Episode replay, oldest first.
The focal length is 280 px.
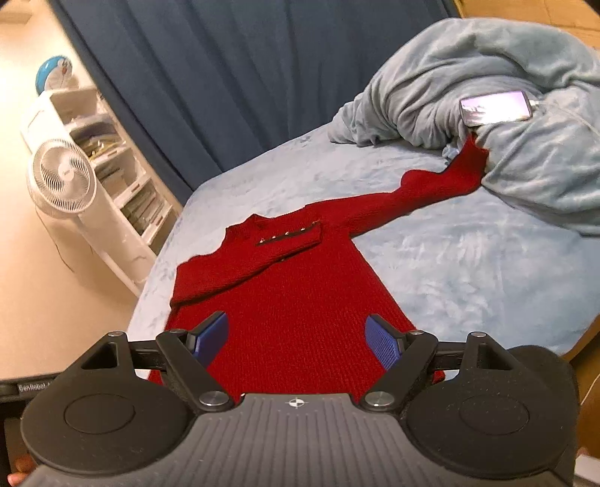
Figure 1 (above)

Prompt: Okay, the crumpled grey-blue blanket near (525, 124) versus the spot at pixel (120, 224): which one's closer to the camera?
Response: crumpled grey-blue blanket near (525, 124)

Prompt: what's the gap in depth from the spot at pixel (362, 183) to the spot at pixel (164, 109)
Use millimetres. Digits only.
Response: 514

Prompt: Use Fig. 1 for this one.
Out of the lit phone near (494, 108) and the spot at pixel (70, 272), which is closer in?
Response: lit phone near (494, 108)

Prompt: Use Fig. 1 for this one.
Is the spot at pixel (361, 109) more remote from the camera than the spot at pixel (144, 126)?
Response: no

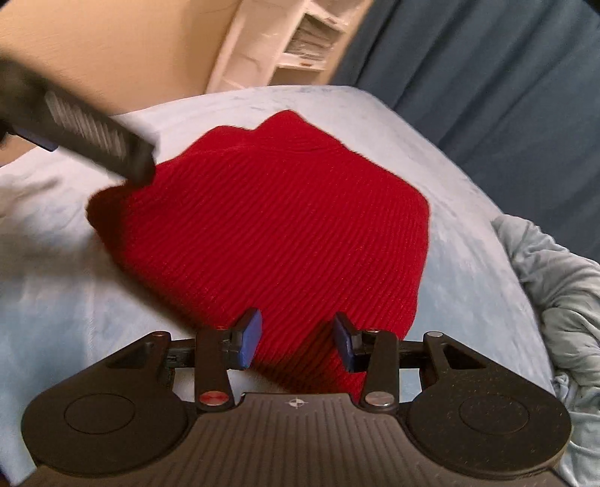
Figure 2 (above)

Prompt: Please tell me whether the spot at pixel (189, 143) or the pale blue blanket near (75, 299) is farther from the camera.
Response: spot at pixel (189, 143)

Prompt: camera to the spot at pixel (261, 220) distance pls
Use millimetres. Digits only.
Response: 194

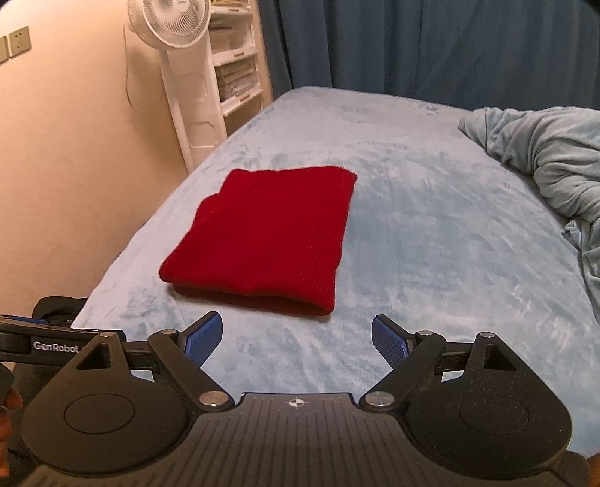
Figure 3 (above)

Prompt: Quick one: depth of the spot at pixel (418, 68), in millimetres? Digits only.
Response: 1082

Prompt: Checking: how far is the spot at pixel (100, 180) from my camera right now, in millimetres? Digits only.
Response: 797

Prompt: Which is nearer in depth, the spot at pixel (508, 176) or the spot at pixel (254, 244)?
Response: spot at pixel (254, 244)

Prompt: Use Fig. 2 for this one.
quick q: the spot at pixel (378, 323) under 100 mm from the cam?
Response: no

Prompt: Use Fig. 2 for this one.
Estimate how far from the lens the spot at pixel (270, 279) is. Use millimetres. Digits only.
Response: 176

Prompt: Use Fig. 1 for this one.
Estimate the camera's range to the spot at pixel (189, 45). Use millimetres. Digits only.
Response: 1074

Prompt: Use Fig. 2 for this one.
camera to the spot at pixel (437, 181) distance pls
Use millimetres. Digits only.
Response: 787

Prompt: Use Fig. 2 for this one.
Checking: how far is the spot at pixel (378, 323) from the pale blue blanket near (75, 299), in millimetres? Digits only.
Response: 211

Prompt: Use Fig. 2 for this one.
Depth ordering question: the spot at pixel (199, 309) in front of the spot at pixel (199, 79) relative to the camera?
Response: yes

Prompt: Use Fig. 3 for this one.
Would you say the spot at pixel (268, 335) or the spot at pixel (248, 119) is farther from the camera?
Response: spot at pixel (248, 119)

